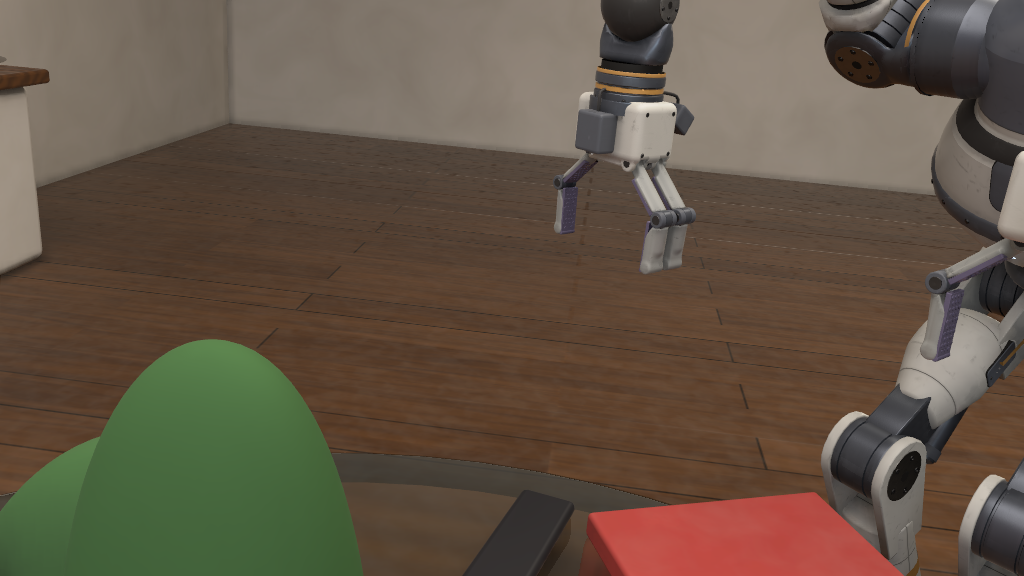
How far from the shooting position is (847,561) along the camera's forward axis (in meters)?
0.69

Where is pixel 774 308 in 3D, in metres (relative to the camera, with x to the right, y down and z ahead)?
(0.831, 0.065, 2.779)

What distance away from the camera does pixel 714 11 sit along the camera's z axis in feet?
15.16

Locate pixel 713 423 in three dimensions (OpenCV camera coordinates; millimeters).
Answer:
(456, 307, 1988)

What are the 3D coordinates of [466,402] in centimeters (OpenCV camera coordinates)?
(-10.3, 25.9, 198.7)

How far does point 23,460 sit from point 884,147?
440.5 centimetres

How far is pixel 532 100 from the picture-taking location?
4877 millimetres

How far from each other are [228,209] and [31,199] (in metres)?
0.85

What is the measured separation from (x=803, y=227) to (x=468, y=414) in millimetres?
2410

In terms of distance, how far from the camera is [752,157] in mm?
4838

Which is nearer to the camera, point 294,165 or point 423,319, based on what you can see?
point 423,319

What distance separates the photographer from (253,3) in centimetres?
488.3

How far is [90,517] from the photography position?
0.12m

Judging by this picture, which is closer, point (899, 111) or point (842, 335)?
point (842, 335)

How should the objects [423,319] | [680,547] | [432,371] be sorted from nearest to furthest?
[680,547]
[432,371]
[423,319]

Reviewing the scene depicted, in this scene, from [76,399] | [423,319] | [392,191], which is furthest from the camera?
[392,191]

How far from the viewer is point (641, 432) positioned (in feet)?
6.30

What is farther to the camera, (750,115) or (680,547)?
(750,115)

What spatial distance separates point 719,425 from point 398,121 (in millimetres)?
3456

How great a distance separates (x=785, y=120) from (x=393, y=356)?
10.830 feet

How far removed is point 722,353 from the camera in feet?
7.83

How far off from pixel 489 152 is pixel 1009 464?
3430mm

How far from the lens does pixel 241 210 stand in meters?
3.36
